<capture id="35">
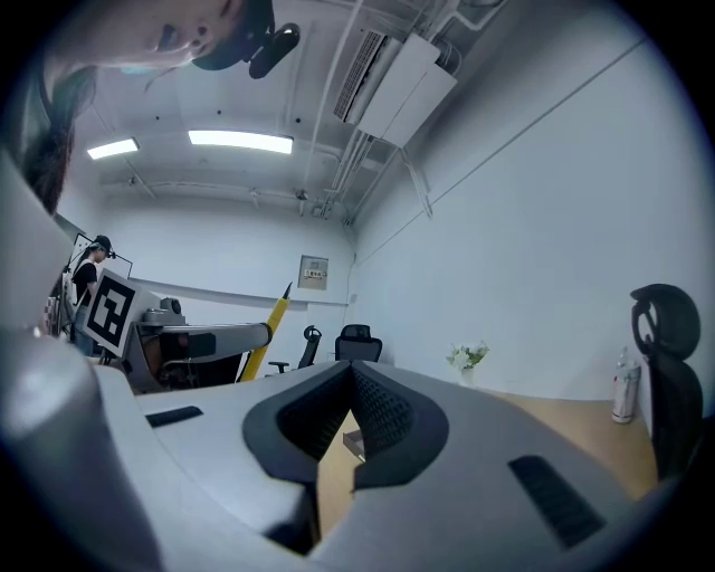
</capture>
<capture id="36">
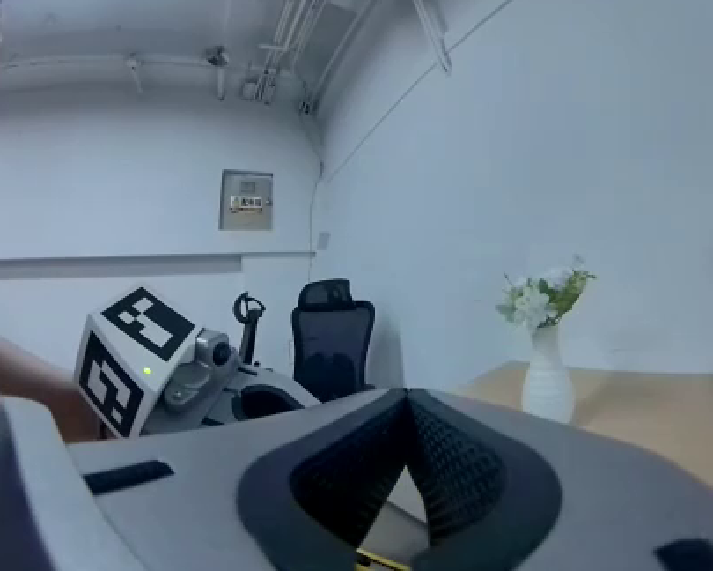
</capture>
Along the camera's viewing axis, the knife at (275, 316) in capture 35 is 0.17 meters out.
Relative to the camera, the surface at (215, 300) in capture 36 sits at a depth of 2.27 meters.
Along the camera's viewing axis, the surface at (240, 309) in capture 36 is 1.63 meters out.
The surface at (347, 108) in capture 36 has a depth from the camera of 1.95 meters.
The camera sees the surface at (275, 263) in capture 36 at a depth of 2.45 meters.
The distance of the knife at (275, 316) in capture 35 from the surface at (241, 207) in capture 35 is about 3.24 meters.
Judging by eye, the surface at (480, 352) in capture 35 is 0.51 meters from the camera.
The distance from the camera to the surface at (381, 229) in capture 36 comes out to 1.60 meters.
